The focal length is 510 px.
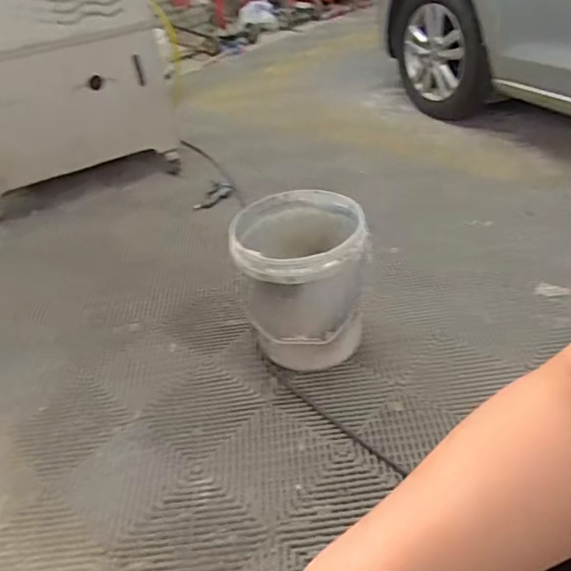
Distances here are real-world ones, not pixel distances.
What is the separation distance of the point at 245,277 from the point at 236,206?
2.879ft

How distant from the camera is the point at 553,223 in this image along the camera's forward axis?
4.975 feet

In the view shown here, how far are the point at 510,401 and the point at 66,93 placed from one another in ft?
5.720

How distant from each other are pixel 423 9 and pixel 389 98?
57.8 cm

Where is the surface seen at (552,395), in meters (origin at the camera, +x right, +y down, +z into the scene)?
(0.177, 0.073, 0.338)

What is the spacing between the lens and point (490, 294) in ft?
4.390

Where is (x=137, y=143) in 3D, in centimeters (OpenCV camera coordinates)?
(-57.3, -55.2, 200.7)

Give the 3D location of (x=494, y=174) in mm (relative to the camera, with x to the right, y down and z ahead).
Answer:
(765, -406, 1852)

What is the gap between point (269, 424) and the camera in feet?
3.628

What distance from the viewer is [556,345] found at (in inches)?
46.47

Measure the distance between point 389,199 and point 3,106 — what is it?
50.72 inches

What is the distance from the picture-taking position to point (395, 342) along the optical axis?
1251mm

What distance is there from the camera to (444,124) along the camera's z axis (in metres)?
2.163

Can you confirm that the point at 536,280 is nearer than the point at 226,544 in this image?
No

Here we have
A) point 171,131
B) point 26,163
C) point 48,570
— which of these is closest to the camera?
point 48,570

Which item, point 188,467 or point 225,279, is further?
point 225,279

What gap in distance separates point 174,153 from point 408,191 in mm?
910

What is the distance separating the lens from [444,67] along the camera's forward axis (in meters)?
2.145

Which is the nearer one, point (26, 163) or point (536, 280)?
point (536, 280)

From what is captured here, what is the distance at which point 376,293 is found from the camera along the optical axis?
140.6 cm

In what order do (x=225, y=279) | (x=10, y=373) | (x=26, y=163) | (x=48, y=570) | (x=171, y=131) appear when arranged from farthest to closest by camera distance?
(x=171, y=131) → (x=26, y=163) → (x=225, y=279) → (x=10, y=373) → (x=48, y=570)

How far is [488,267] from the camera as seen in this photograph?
1.431 metres

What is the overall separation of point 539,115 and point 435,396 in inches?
51.67
